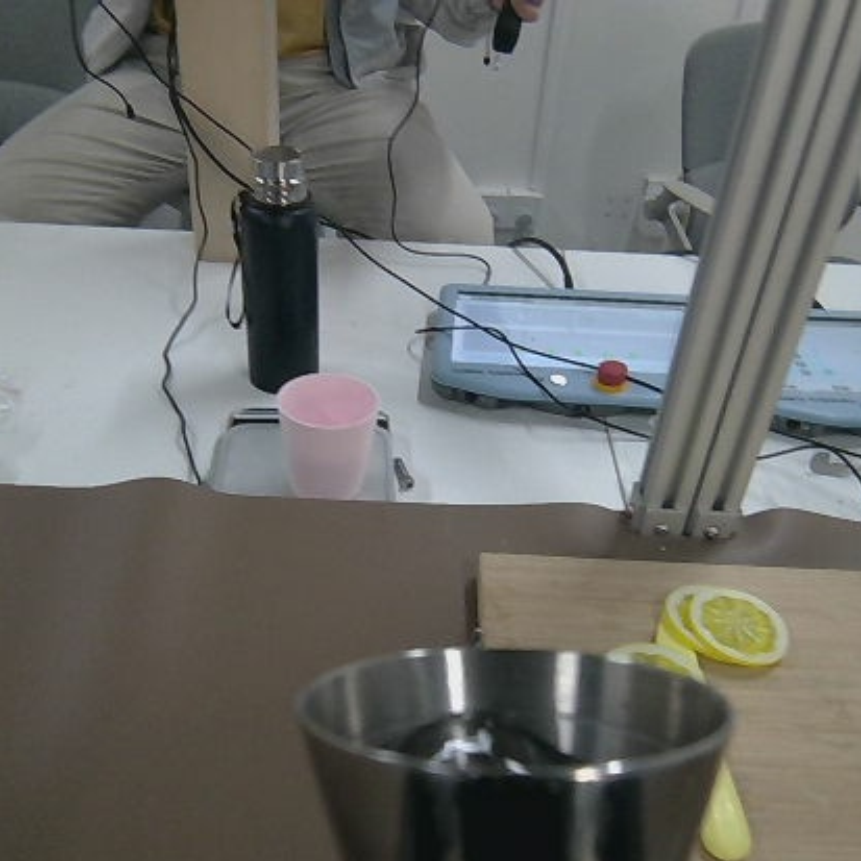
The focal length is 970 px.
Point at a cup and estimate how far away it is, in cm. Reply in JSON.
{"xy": [328, 411], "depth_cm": 72.2}
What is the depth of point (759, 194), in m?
0.499
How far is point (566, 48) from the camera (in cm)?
225.6
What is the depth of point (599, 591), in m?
0.574
